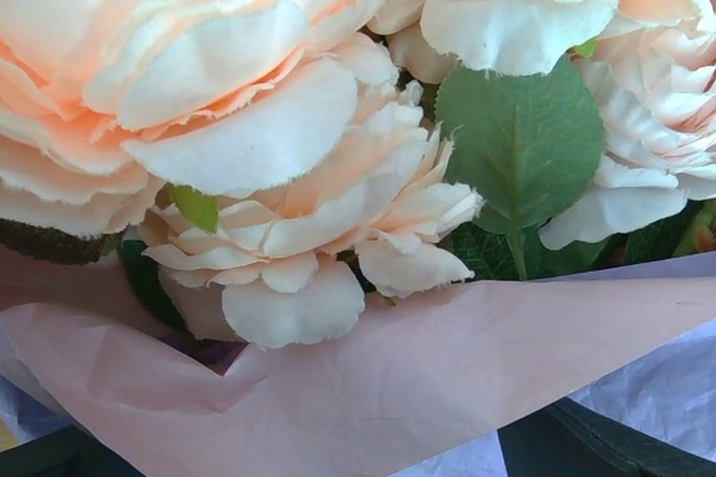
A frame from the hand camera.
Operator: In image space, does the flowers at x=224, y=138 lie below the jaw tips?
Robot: Nope.
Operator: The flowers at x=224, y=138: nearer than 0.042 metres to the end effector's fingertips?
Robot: Nope.
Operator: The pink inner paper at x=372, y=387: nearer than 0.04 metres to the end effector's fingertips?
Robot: Nope.
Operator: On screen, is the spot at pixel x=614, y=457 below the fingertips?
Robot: Yep.
